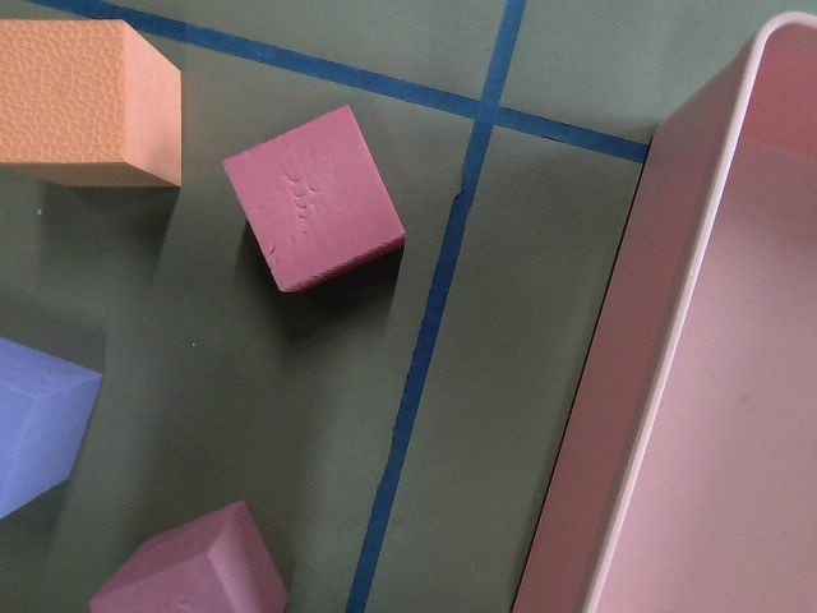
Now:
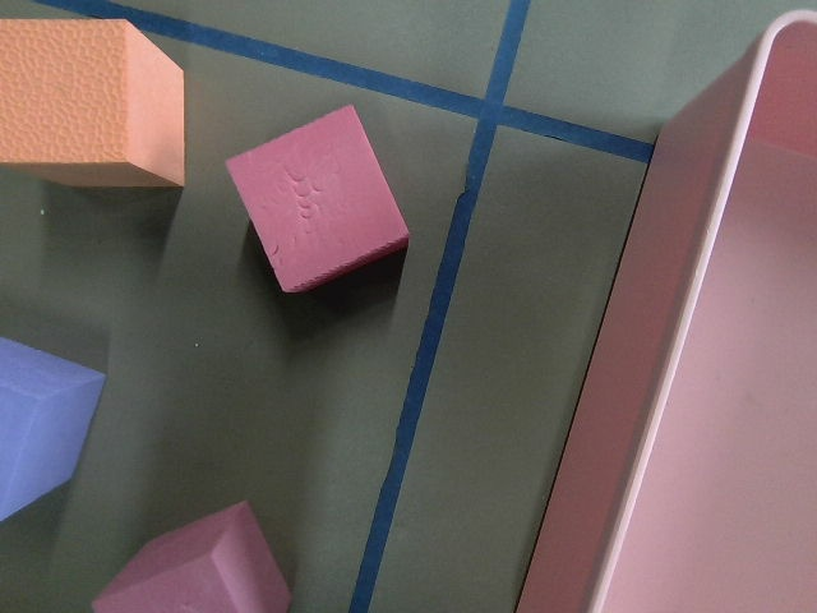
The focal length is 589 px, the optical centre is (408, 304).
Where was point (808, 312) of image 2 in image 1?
[802, 311]
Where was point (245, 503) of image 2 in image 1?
[243, 503]
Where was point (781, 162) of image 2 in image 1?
[775, 163]
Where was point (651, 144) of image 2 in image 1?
[646, 145]
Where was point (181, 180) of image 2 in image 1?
[178, 180]
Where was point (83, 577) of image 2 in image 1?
[80, 577]
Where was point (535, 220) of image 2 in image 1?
[531, 220]
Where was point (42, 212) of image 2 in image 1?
[40, 212]
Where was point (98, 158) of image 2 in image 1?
[96, 159]
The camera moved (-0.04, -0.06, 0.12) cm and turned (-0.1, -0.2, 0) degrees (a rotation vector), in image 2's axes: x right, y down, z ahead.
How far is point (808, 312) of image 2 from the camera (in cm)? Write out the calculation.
Match in image 1: (802, 311)
Lens distortion: small
Without the rotation = (802, 311) rotated by (0.1, 0.2, 0) degrees = (805, 310)
Parallax in x = 805 − 808 = -3 px, too small to triangulate
Estimated depth ≈ 30.1 cm
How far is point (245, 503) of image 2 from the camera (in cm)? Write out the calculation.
Match in image 1: (243, 503)
Lens distortion: small
Without the rotation = (243, 503) rotated by (0.1, 0.2, 0) degrees = (245, 502)
Parallax in y = 502 − 503 = -1 px, too small to triangulate
Estimated depth ≈ 30.1 cm
